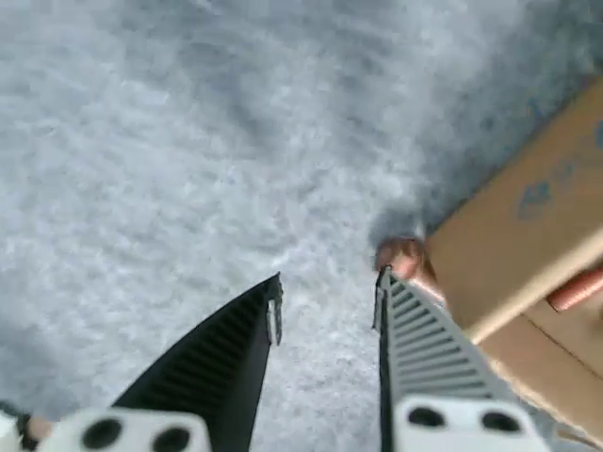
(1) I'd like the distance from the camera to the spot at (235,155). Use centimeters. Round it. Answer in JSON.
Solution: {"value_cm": 15}
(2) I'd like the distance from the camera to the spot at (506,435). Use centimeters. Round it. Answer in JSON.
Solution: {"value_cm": 7}
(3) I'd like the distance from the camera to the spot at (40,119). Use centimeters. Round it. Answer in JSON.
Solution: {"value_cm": 15}
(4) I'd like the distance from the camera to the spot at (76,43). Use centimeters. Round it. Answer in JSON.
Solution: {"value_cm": 14}
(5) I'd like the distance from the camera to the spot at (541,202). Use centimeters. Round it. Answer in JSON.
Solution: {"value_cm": 12}
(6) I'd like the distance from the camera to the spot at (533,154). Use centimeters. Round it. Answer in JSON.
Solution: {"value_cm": 14}
